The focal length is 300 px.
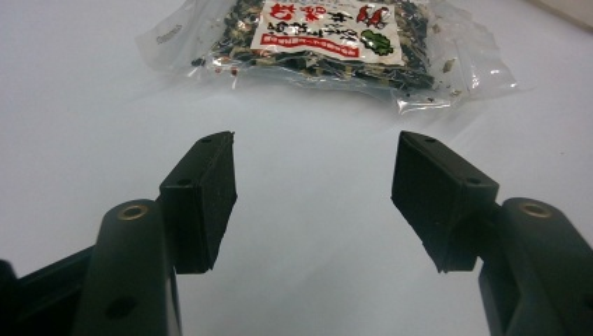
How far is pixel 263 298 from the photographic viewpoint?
0.147 meters

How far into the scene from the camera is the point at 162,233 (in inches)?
2.61

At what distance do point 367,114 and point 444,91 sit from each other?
0.059 m

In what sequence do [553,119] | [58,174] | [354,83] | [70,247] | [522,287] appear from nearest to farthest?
[522,287] → [70,247] → [58,174] → [354,83] → [553,119]

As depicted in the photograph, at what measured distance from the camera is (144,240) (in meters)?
0.064

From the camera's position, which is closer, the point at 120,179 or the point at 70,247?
the point at 70,247

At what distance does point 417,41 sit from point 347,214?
17.7cm

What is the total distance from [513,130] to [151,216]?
0.846 feet

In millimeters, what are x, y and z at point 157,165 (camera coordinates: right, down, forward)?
(-85, -1, 185)

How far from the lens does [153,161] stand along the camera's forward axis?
0.612ft

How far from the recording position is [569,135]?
0.232 meters

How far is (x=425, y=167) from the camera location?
8.9 centimetres

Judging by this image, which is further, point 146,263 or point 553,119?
point 553,119

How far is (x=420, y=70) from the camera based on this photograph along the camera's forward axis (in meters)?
0.234

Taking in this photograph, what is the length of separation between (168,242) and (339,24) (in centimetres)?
24.4

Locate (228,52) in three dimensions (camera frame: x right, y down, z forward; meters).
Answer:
(-0.052, -0.088, 0.230)

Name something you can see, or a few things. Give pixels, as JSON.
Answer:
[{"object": "clear packet", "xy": [329, 42]}]

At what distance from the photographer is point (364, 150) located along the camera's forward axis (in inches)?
8.08
